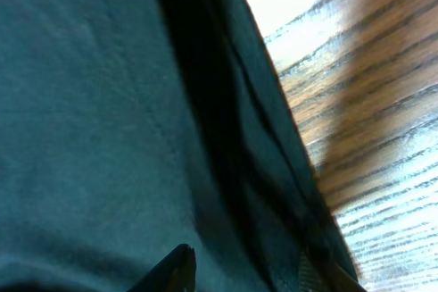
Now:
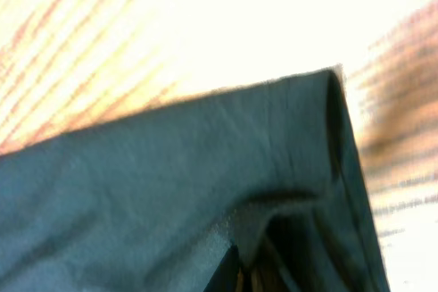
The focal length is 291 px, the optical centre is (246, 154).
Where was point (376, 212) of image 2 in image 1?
[270, 41]
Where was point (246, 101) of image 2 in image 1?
out of view
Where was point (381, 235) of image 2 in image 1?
[285, 75]
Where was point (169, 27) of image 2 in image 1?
out of view
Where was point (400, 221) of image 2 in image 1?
[307, 45]
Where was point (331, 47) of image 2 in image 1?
out of view
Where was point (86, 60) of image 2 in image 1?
out of view
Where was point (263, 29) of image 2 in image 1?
out of view
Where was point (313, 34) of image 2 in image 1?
out of view
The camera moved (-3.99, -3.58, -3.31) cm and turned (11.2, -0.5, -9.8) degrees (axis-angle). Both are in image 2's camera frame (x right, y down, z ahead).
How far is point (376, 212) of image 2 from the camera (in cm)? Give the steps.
Same point in image 1: (270, 41)
Lens distortion: small
With the camera's turn undone = (270, 41) rotated by (-11.2, 0.5, 9.8) degrees = (284, 108)
Shift in y = 108 − 212 = -104 px
Pixels from centre = 108 − 154 = -46 px
Depth = (focal length × move down − pixels from centre × move ahead) / shift = (291 × (-3.58) − (-46) × (-3.31)) / (-104) = (-1041.78 − 152.26) / (-104) = -1194.04 / (-104) = 11.5 cm
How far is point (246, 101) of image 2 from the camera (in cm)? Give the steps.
Same point in image 1: out of view, so can't triangulate
Estimated depth ≈ 11.4 cm
